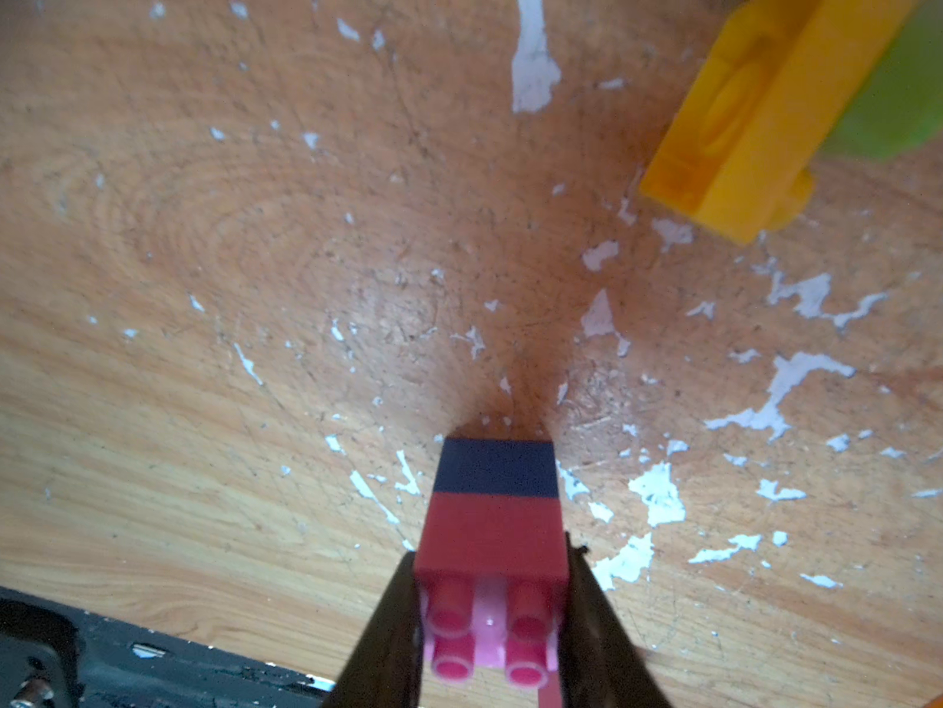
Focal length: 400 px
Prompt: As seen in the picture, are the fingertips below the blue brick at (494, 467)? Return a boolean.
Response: true

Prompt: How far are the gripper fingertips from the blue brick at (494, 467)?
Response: about 24 mm

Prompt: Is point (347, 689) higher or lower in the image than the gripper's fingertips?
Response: lower

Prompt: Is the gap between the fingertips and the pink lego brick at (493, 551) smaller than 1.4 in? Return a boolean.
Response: true

